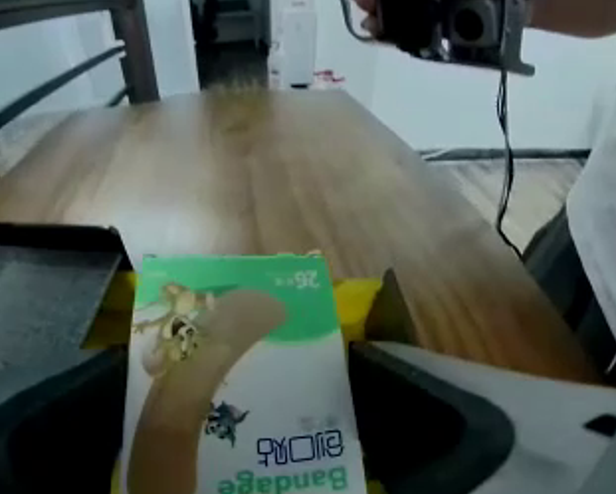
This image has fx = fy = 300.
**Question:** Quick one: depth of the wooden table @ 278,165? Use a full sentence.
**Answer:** The depth of the wooden table @ 278,165 is 33.9cm.

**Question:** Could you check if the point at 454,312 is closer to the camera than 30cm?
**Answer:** yes

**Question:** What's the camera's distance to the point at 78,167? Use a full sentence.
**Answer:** The image puts the point at 78,167 at a depth of 30.8cm.

